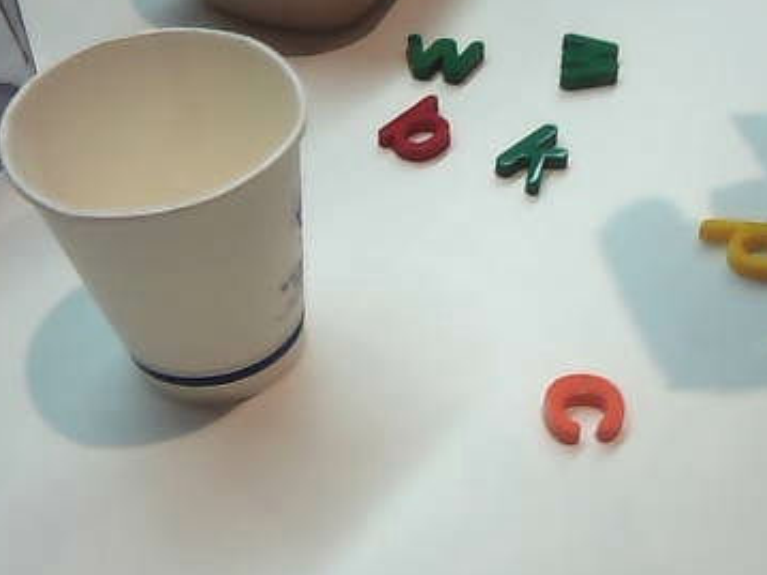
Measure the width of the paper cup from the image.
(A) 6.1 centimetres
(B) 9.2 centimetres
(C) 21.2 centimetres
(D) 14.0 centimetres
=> A
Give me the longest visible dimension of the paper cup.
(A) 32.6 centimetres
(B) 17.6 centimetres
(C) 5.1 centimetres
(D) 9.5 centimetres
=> D
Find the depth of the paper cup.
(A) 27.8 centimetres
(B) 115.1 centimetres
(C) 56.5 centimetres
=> A
